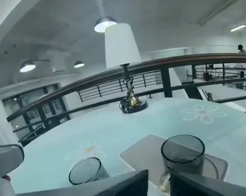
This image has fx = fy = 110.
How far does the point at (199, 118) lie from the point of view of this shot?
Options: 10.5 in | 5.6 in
10.5 in
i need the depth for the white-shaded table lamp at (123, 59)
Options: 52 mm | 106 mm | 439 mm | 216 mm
439 mm
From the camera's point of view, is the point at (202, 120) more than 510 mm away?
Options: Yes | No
No
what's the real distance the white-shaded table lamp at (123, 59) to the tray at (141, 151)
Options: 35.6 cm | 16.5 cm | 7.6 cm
35.6 cm
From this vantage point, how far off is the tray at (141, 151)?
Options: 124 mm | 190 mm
190 mm
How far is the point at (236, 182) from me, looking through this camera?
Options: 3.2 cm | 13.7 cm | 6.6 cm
6.6 cm
